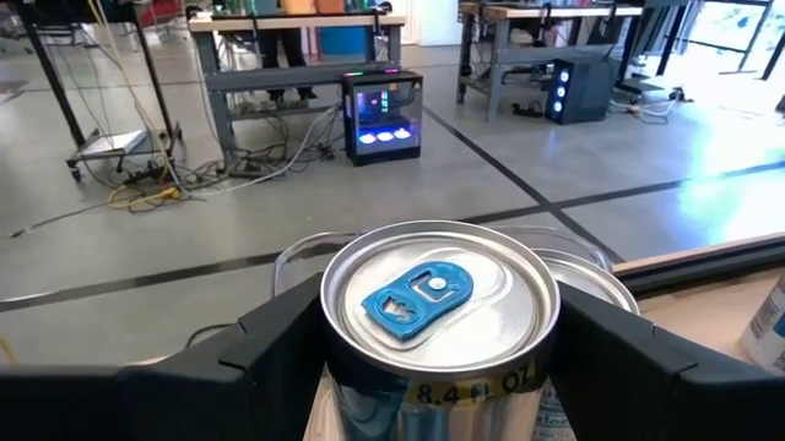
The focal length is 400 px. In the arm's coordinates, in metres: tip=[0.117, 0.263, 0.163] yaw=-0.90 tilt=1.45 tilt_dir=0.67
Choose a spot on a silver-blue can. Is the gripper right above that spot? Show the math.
Silver-blue can: at (438, 321)
Spot straight below the gripper: (433, 293)
Offset right in the image: about -0.002 m
Offset up in the image: about -0.027 m
Image right, in the arm's axes = (cos(yaw), sin(yaw)) = (cos(-0.90), sin(-0.90)) = (0.622, -0.783)
Image up, in the arm's axes = (-sin(yaw), cos(yaw)) = (0.783, 0.622)
Move = offset right * image right + offset up * image up = -0.002 * (0.622, -0.783) + (-0.027) * (0.783, 0.622) = (-0.022, -0.015) m
Goal = tip + move = (0.117, 0.263) + (-0.022, -0.015) = (0.095, 0.248) m
Distance to move = sqrt((-0.022)^2 + (-0.015)^2) = 0.027 m
Lined up (within 0.02 m)? 0.027 >= 0.02, so no
